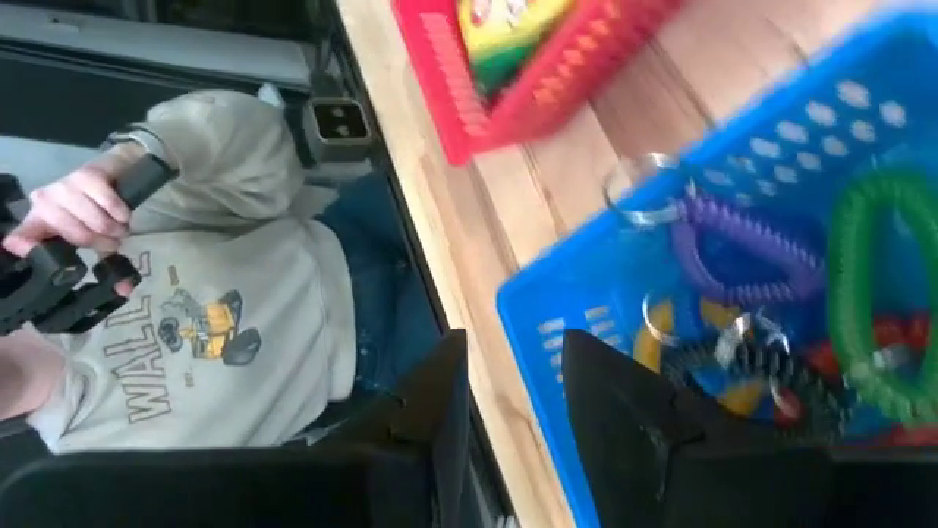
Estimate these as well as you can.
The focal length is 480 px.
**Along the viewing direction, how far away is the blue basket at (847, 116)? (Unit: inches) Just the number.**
4.5

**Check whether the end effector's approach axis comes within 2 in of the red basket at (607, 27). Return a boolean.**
False

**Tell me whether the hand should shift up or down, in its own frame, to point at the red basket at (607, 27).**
up

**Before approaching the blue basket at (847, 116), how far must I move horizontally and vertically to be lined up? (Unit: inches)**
right: 3.1; up: 2.0

